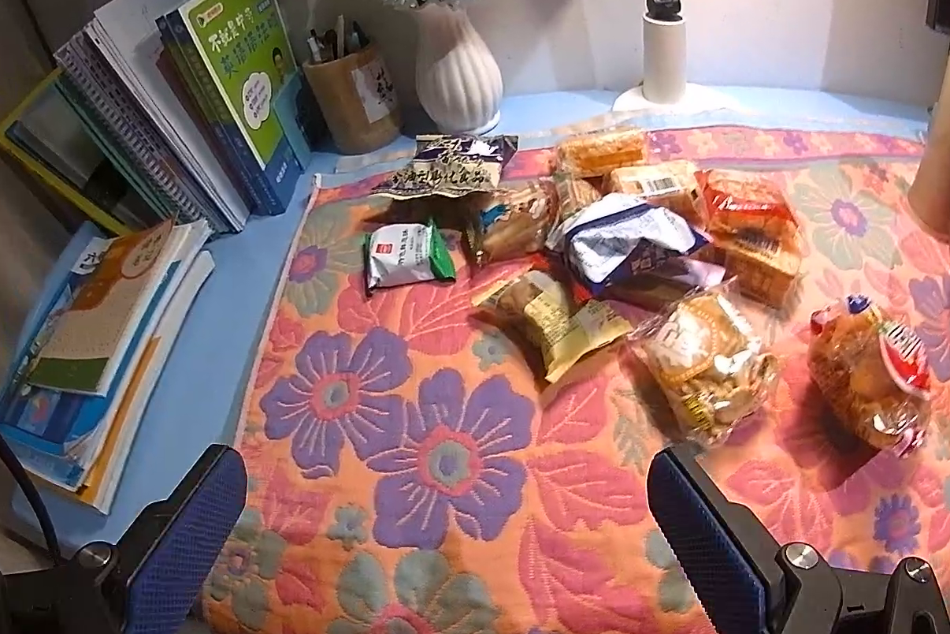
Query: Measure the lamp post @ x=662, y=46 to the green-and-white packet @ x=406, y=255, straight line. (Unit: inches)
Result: Approx. 13.5in.
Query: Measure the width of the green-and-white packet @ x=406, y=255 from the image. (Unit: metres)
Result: Approx. 0.066m.
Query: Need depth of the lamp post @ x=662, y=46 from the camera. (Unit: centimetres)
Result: Approx. 40.5cm.
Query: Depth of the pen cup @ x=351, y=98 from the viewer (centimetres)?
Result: Approx. 49.9cm.
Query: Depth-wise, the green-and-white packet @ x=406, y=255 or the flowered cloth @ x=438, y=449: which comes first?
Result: The flowered cloth.
